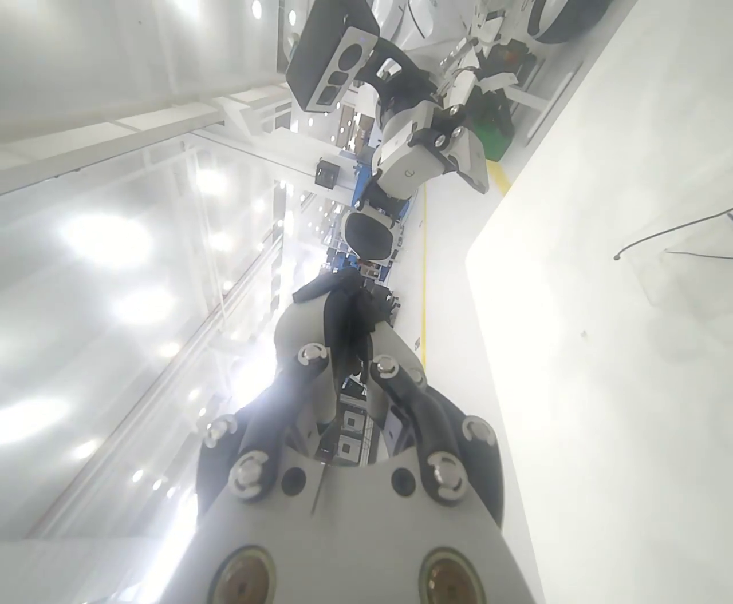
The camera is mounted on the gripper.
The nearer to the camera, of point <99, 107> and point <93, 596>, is point <99, 107>.
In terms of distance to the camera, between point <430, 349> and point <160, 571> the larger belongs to point <160, 571>.
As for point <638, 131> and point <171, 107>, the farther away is point <171, 107>.
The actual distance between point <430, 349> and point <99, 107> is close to 25.2 ft.
